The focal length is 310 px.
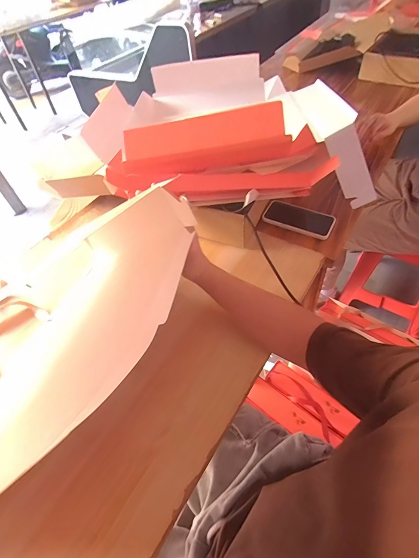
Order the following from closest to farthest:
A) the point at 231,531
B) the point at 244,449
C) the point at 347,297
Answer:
the point at 231,531 → the point at 244,449 → the point at 347,297

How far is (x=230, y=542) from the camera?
1.400 feet

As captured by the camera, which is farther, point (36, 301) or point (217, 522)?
point (36, 301)

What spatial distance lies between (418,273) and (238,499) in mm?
1302

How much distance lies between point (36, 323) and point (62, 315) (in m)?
0.06

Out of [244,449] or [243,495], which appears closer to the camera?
[243,495]

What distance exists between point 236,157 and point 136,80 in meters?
1.57

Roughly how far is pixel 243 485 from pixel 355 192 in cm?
59.5

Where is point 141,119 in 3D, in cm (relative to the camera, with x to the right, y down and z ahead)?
(-19.2, -45.2, 88.9)

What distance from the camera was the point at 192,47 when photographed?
5.054 feet

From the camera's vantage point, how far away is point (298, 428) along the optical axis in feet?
2.61

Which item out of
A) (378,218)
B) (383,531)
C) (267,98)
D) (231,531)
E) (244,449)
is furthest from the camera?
(378,218)

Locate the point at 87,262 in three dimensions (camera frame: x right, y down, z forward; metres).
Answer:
(-0.253, -0.034, 0.649)

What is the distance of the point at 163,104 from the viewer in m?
0.91

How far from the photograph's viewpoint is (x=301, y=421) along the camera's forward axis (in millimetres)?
799

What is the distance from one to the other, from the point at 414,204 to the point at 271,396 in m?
0.71

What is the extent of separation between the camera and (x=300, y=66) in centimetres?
128.0

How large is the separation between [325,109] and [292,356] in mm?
605

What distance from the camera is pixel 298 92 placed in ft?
2.63

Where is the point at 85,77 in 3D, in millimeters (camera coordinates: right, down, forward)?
(-839, -1365, 2132)

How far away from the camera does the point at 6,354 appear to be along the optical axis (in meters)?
0.57

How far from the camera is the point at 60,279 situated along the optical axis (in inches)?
25.44

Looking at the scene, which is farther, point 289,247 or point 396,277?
point 396,277
